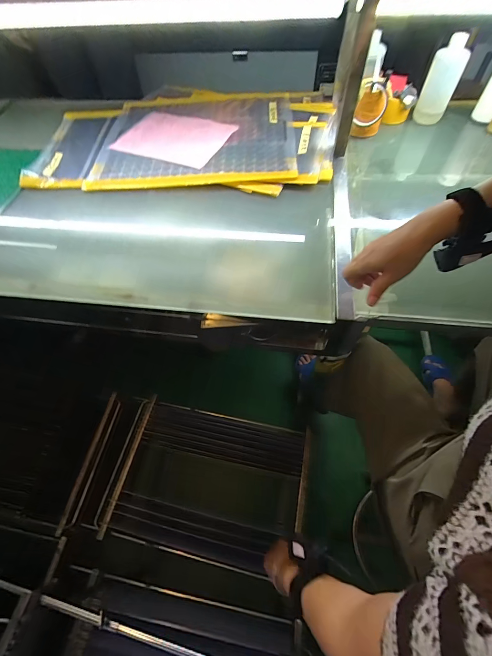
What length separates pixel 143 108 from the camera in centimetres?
85.1

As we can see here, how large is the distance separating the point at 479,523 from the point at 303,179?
669 millimetres

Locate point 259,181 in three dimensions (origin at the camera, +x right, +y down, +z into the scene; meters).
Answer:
(0.031, -0.340, 0.673)

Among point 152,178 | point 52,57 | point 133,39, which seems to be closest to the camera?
point 152,178

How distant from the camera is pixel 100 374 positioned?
3.141ft

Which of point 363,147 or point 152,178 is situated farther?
point 363,147

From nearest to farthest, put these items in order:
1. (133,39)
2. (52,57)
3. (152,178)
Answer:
(152,178), (133,39), (52,57)

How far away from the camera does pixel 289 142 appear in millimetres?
751

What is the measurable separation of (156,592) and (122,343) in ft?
2.248

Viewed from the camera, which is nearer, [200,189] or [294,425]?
[200,189]

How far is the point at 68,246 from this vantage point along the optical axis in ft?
1.934

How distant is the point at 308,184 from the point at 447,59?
0.507 m

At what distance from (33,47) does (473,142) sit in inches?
50.67

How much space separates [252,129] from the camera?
758mm

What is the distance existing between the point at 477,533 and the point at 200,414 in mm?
772

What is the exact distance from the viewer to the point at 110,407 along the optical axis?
37.79 inches

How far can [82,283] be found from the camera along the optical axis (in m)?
0.555

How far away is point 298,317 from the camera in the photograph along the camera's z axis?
49.6 centimetres

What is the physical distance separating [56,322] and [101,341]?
307 millimetres

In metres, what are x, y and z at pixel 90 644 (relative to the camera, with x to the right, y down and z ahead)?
(-0.324, 0.660, 0.602)

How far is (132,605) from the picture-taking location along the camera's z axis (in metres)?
0.663

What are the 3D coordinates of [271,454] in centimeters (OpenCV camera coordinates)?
(6.9, 34.8, 79.8)
